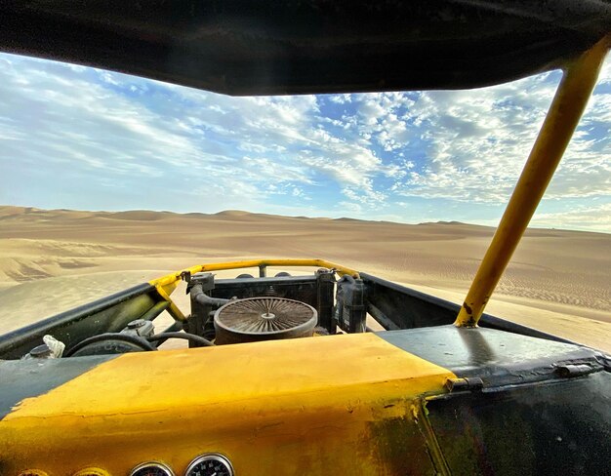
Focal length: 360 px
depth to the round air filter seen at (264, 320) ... 125.5 cm
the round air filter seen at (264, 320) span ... 36.0 cm
